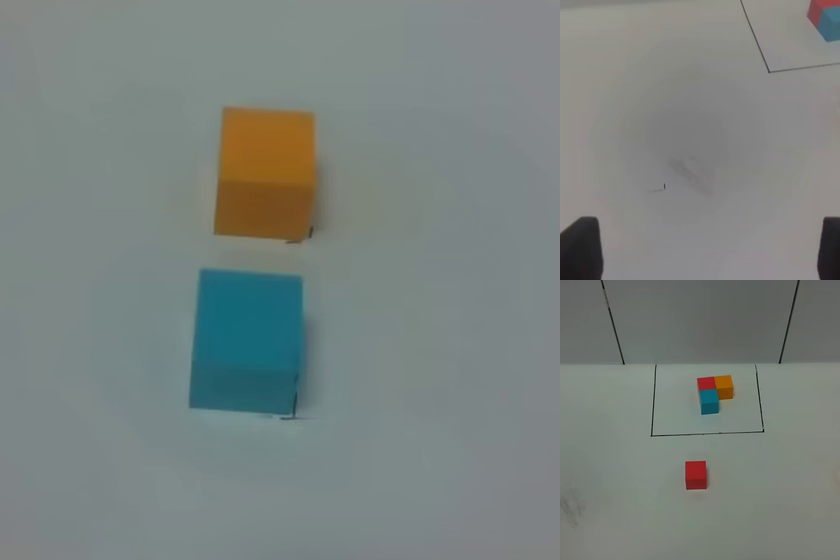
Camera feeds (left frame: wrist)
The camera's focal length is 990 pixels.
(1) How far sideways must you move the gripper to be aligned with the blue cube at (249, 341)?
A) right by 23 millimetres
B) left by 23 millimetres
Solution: A) right by 23 millimetres
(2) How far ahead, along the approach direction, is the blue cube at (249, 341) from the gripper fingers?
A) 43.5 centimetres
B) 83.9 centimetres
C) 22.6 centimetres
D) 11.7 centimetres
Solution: C) 22.6 centimetres
